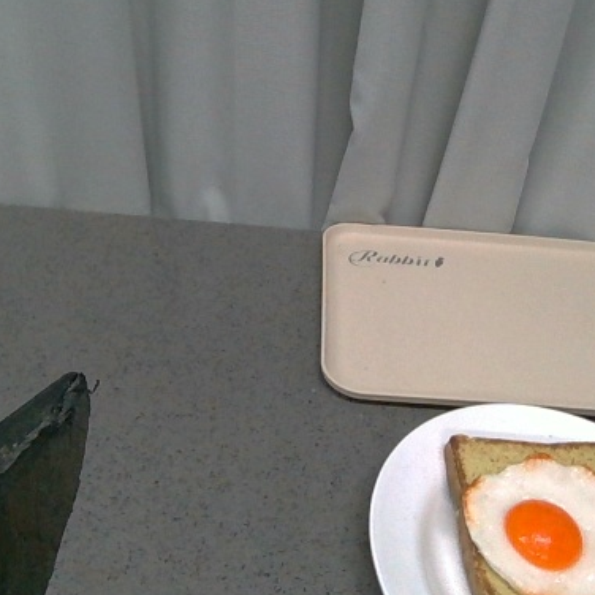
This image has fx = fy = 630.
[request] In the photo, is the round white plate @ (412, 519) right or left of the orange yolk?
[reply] left
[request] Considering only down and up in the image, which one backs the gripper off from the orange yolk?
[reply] up
